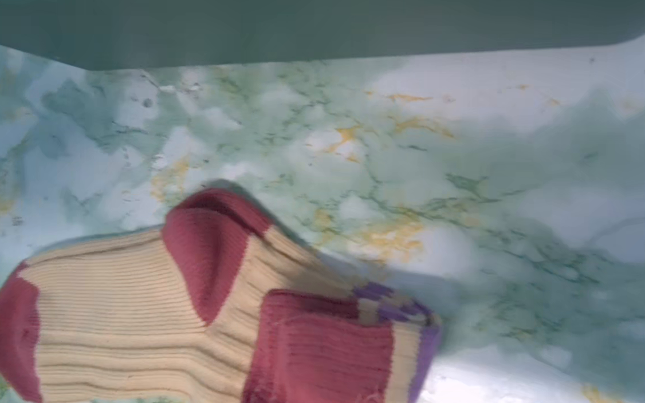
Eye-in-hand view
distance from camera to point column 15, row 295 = 243mm
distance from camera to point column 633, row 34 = 122mm
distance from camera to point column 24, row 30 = 167mm
